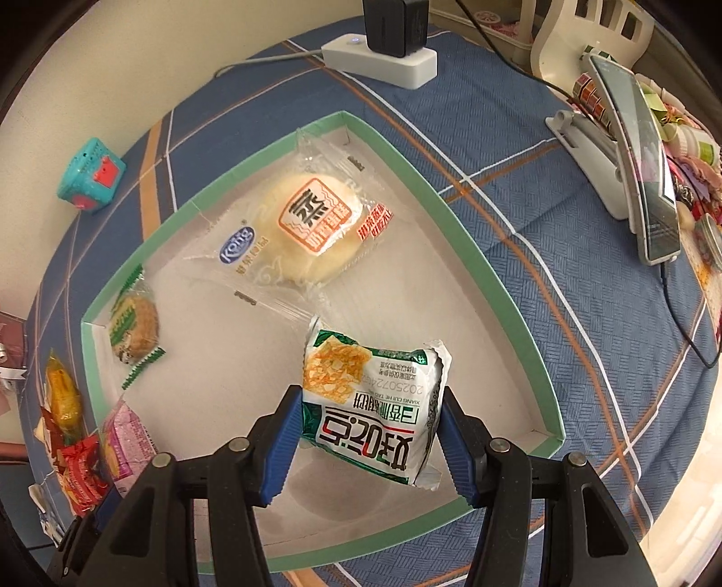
Measured in 3D, the distance from the spot at pixel (223,326) to the spot at pixel (327,129) is 15 cm.
Measured in 3D, the distance from the spot at pixel (377,449) to the spot at pixel (436,260) is 10 cm.
Measured in 3D, the distance from the spot at pixel (374,366) to the spot at pixel (203,428) is 13 cm.
